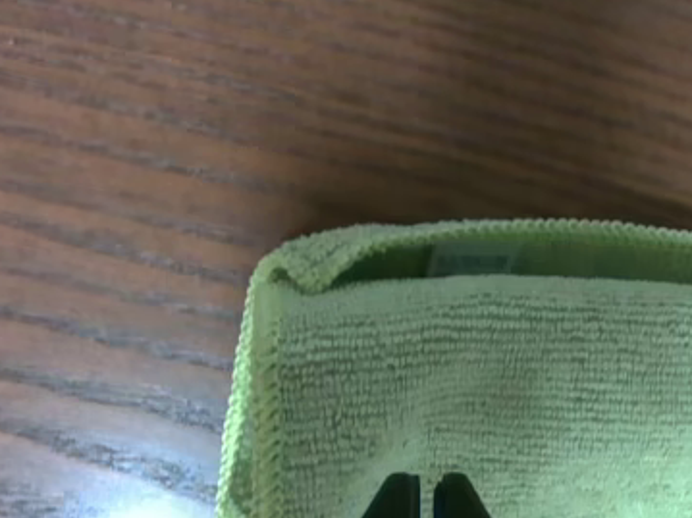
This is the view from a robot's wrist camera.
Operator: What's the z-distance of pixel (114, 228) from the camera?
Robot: about 14.7 centimeters
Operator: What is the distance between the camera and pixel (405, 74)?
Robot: about 15.0 centimeters
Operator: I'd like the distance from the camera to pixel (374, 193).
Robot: about 14.9 centimeters
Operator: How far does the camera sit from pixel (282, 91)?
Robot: about 14.9 centimeters
